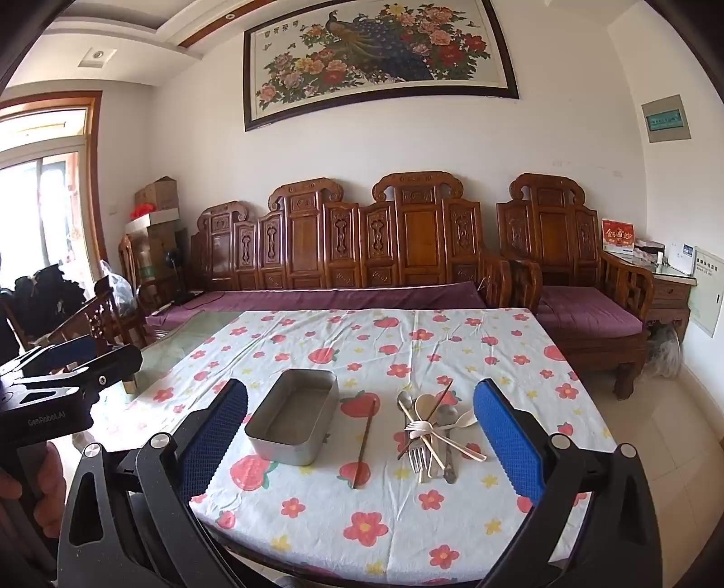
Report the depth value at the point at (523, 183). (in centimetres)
Close to 128.4 cm.
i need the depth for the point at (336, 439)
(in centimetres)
Maybe 44.5 cm.
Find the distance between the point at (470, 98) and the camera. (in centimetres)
Approximately 120.8 cm.
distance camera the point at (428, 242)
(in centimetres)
149.5 cm from the camera.
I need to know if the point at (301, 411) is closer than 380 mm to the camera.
no
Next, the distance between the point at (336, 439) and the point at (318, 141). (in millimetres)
My estimate is 1678 mm.
